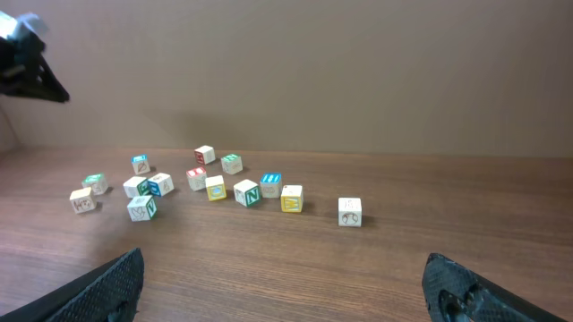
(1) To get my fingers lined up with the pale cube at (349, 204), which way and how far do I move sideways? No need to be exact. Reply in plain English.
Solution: Compared with the fingertips, the pale cube at (349, 204) sits off to the side by 9 cm to the right.
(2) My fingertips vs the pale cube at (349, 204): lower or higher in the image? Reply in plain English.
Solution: The fingertips are lower in the image.
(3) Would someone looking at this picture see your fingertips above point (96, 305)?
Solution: Yes.
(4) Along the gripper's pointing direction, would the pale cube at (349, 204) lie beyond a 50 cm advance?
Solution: No
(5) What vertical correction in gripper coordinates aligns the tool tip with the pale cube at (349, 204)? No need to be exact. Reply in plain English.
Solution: In the gripper frame, the vertical correction needed to align with the pale cube at (349, 204) is 15 cm down.
